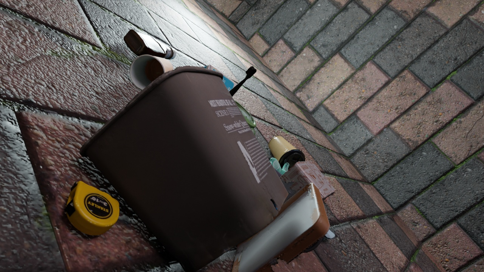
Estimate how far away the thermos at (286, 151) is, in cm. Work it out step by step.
Edge pixels: (272, 137), (304, 161)
Actual span across the line of sight ≈ 12.8 cm
Span in the image = √((304 − 272)² + (161 − 137)²) = 40 px
Focal length ≈ 350 px
Depth = focal length × actual span ÷ span in the image = 350 × 12.8 ÷ 40 = 112.0 cm
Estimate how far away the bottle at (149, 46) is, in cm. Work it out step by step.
Edge pixels: (123, 38), (175, 56)
Actual span across the line of sight ≈ 15.4 cm
Span in the image = √((175 − 123)² + (56 − 38)²) = 55 px
Depth = focal length × actual span ÷ span in the image = 350 × 15.4 ÷ 55 = 98.0 cm
